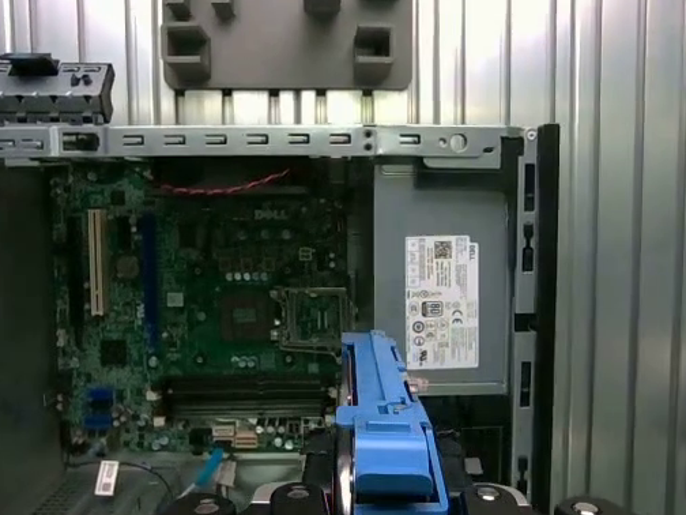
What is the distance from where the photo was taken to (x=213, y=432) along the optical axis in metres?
0.45

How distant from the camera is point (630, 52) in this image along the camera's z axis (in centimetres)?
46.3

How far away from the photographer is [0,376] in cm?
35.1

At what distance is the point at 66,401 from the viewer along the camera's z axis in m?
0.44

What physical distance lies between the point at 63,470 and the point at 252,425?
0.17 meters

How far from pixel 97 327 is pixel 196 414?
109 millimetres

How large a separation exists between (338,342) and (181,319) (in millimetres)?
131

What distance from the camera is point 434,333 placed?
31.1 centimetres

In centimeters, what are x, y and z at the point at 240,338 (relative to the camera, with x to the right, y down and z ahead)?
(-8.5, 6.7, 44.6)

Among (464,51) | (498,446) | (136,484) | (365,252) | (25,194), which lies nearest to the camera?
(498,446)

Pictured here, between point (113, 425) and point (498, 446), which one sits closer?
point (498, 446)

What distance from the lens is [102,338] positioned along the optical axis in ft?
1.45

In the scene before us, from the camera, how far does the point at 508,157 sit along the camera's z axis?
0.973 ft

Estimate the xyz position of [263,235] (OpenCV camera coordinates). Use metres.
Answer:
(-0.065, -0.018, 0.437)

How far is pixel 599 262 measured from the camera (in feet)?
1.55

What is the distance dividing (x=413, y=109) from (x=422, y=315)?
0.22 metres

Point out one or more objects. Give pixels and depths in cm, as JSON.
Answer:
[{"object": "board", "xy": [234, 322], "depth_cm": 44.5}]
